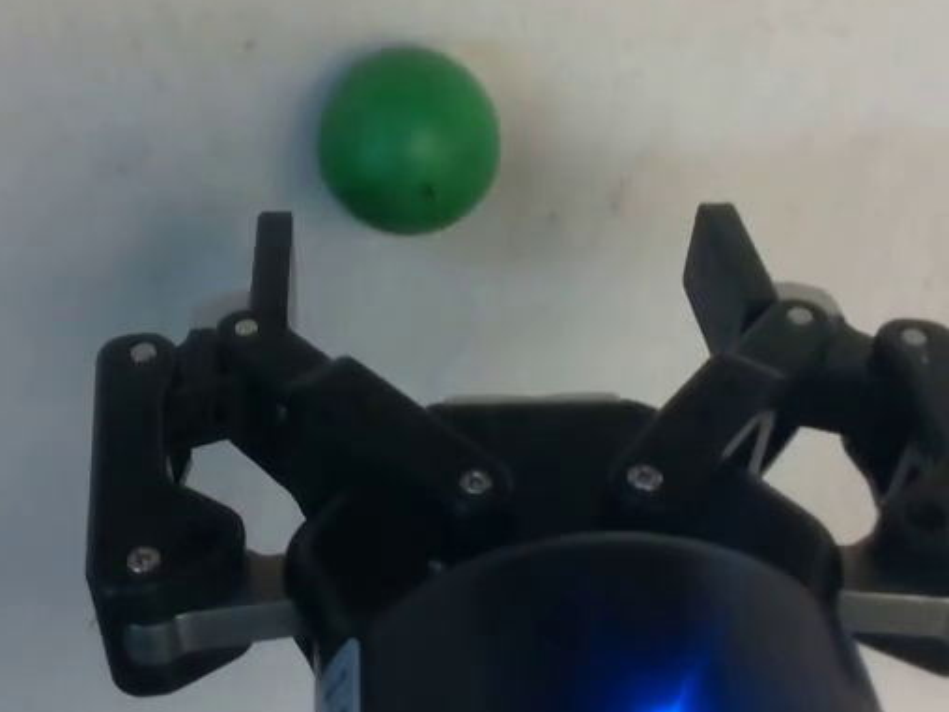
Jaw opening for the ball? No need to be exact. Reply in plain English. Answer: Roughly 4 centimeters.
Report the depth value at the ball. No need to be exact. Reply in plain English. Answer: Looks like 27 centimeters.
